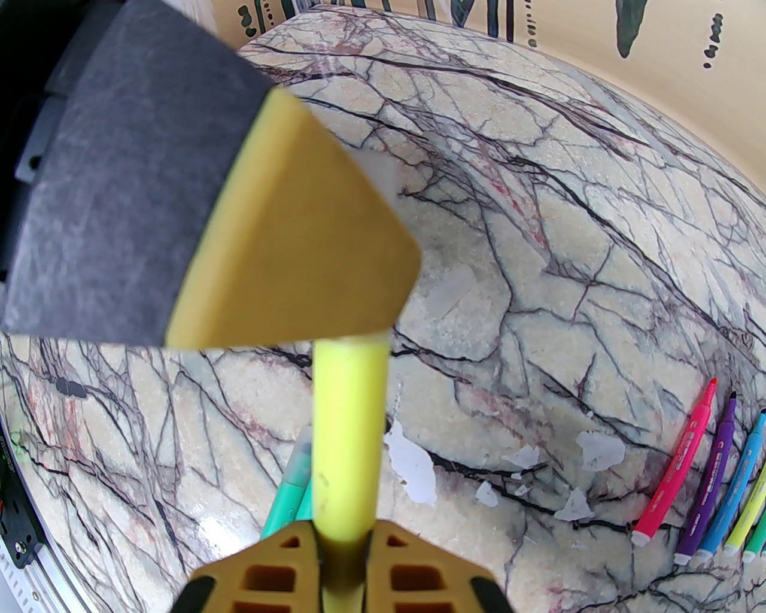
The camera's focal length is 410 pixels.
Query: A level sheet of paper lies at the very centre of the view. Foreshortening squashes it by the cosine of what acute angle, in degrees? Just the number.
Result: 26
